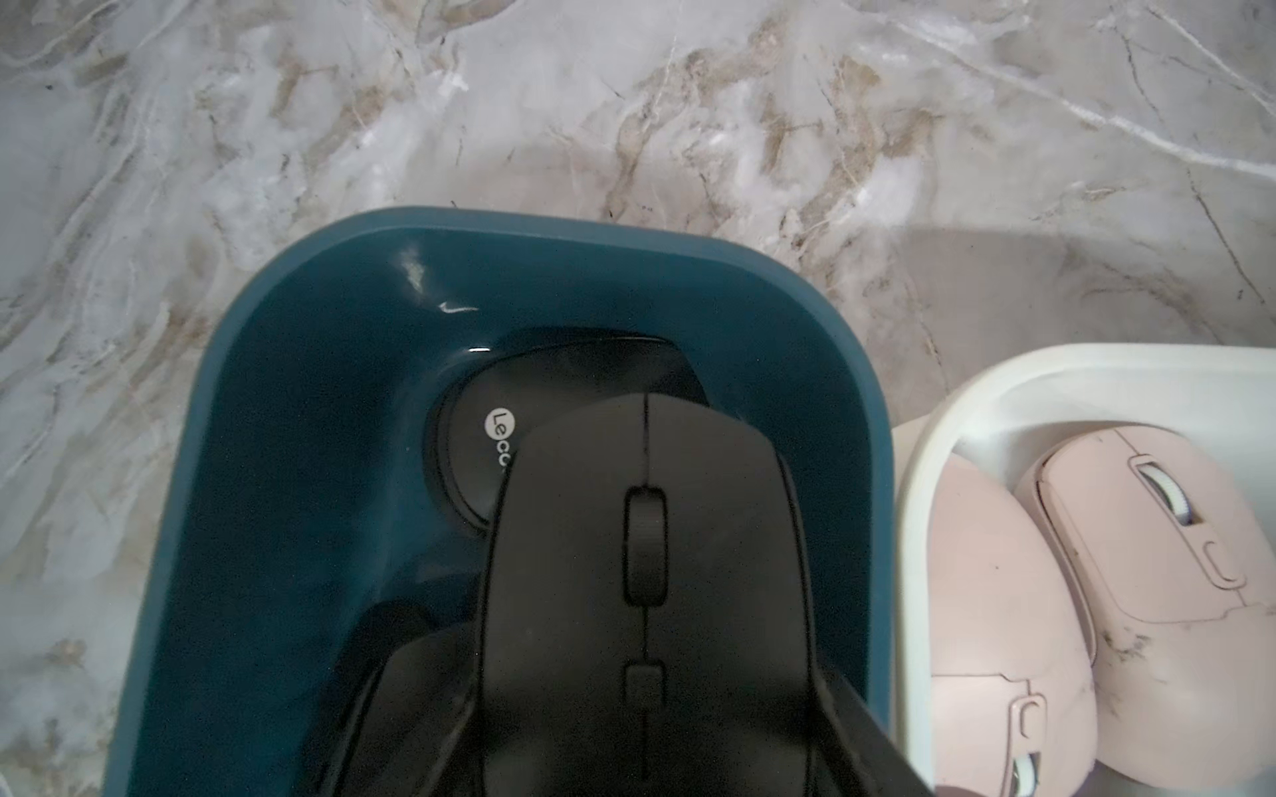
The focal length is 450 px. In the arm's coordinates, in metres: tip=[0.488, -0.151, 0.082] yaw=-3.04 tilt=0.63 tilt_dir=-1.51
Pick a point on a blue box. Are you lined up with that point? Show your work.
Blue box: at (276, 428)
Spot straight below the gripper: (630, 668)
Gap right in the picture ≈ -0.094 m
Gap up in the picture ≈ 0.052 m
Picture right, in the arm's axes = (cos(yaw), sin(yaw)) = (cos(-3.04), sin(-3.04)) = (-0.995, -0.101)
Picture up, in the arm's axes = (-sin(yaw), cos(yaw)) = (0.101, -0.995)
Move = gap right × picture right + gap up × picture up = -0.094 × (-0.995, -0.101) + 0.052 × (0.101, -0.995) = (0.099, -0.042) m
New position = tip + move = (0.488, -0.151) + (0.099, -0.042) = (0.587, -0.193) m
Length of the move = √(0.099² + (-0.042)²) = 0.108 m
Lined up (within 0.02 m)? 0.108 ≥ 0.02, so no
